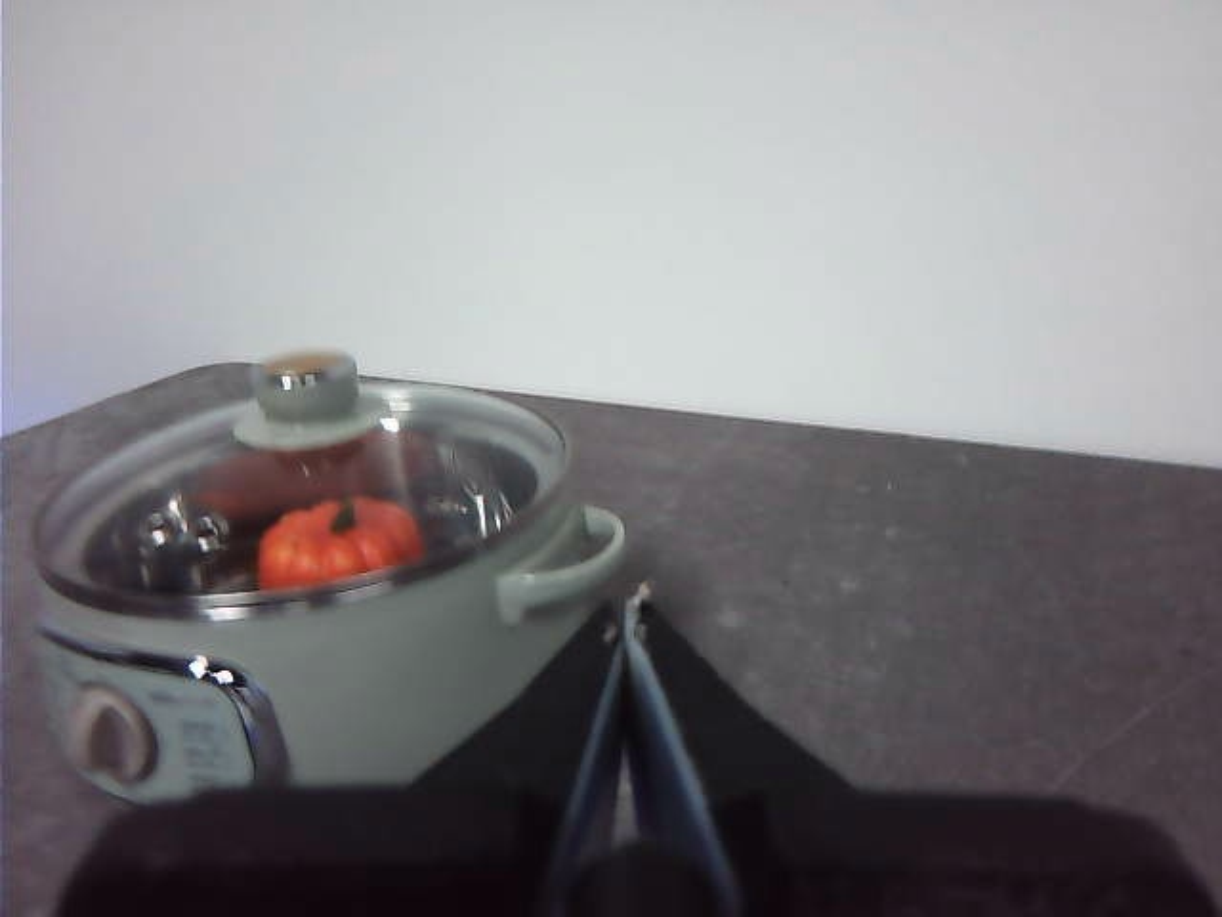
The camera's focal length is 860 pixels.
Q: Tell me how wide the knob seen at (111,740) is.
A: Approximately 0.032m
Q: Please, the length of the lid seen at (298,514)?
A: Approximately 0.241m
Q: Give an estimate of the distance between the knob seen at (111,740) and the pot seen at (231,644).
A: Approximately 0.061m
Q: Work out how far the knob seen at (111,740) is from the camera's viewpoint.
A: Approximately 0.315m
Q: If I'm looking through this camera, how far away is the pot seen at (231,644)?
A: Approximately 0.307m
